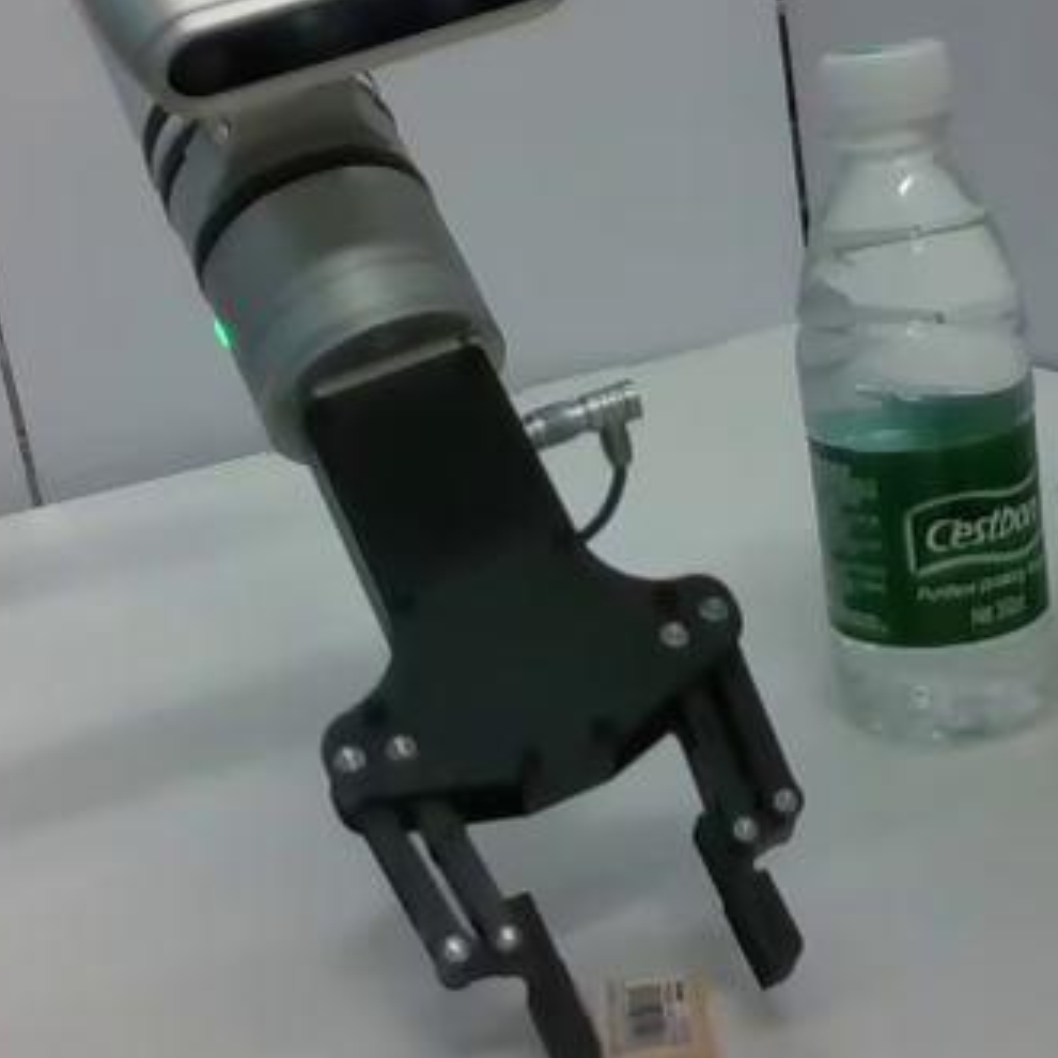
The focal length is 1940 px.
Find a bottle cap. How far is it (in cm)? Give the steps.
Location: (892, 84)
Edges: (825, 98), (951, 76)
Span in pixels = √((951 − 825)² + (98 − 76)²) = 128 px
Actual span ≈ 3.1 cm
Distance = focal length × actual span / span in pixels = 1940 × 3.1 / 128 = 47.0 cm
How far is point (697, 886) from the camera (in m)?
0.458
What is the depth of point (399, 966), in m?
0.442
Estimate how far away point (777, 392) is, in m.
0.895
